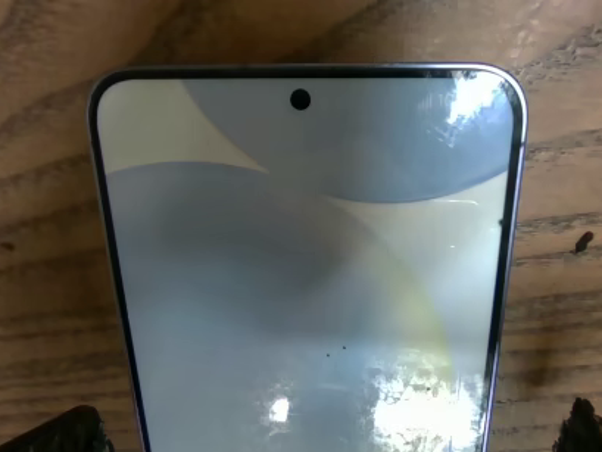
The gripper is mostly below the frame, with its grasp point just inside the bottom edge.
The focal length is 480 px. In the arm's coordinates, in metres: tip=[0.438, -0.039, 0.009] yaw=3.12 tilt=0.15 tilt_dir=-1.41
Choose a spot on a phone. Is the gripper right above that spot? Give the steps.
Phone: at (308, 184)
Going straight down, the gripper lands at: (337, 418)
Error right in the picture: about -0.006 m
Error up in the picture: about 0.050 m
Picture right, in the arm's axes = (cos(yaw), sin(yaw)) = (cos(3.12), sin(3.12)) = (-1.000, 0.022)
Picture up, in the arm's axes = (-sin(yaw), cos(yaw)) = (-0.022, -1.000)
Move = error right * picture right + error up * picture up = -0.006 * (-1.000, 0.022) + 0.050 * (-0.022, -1.000) = (0.005, -0.050) m
New position = tip + move = (0.438, -0.039) + (0.005, -0.050) = (0.443, -0.089) m
Distance to move = sqrt(0.005^2 + (-0.050)^2) = 0.050 m
Lined up (within 0.02 m)? 0.050 >= 0.02, so no
